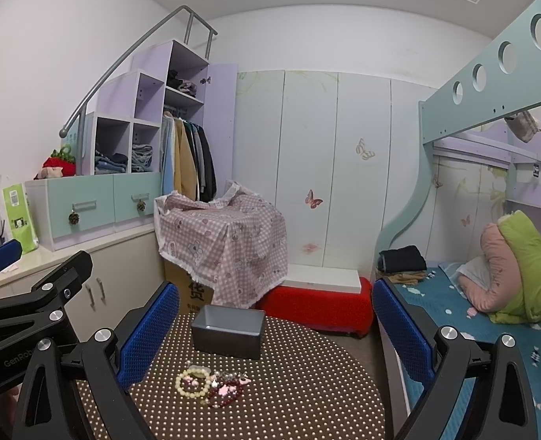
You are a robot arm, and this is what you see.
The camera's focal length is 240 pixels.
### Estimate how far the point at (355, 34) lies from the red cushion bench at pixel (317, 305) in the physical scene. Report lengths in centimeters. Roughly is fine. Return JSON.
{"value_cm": 206}

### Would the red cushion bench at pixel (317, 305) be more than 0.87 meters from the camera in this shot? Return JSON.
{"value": true}

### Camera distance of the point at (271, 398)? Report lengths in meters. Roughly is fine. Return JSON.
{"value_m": 0.34}

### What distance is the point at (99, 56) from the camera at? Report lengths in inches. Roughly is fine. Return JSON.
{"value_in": 39}

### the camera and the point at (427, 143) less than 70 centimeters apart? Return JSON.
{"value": false}

